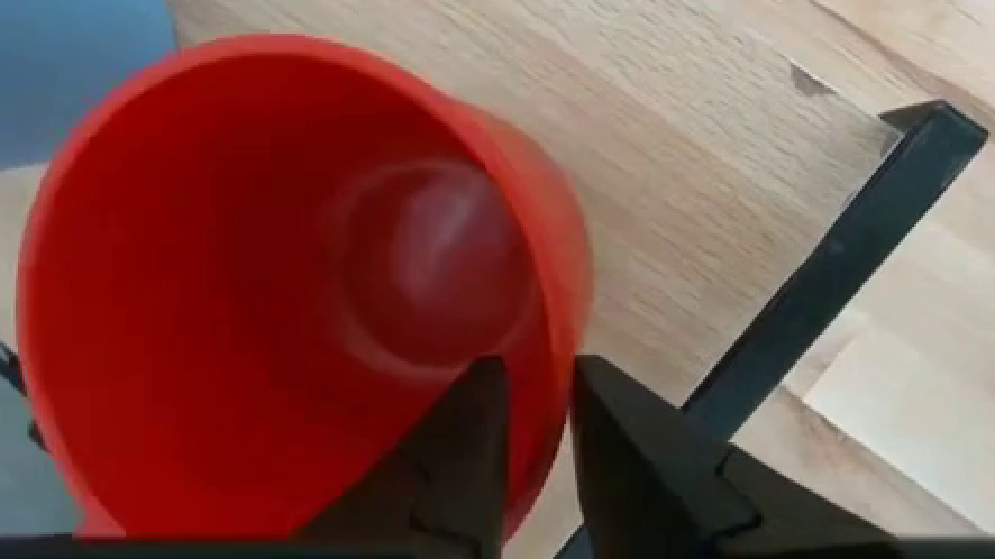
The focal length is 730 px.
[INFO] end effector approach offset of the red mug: 2.7 cm
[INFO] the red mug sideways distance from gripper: 6.1 cm to the left
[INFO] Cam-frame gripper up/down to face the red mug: down
